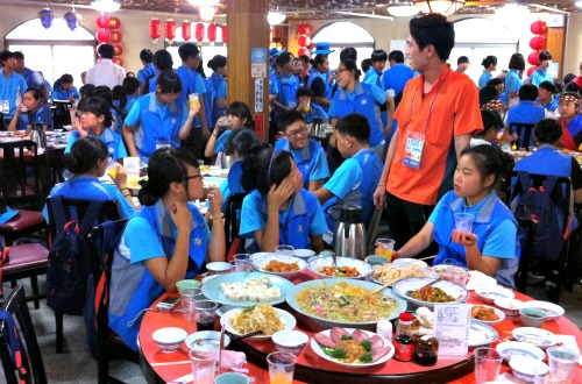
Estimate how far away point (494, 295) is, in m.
2.213
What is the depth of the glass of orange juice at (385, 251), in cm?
262.1
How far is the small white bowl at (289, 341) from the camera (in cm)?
171.2
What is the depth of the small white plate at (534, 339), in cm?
184.5
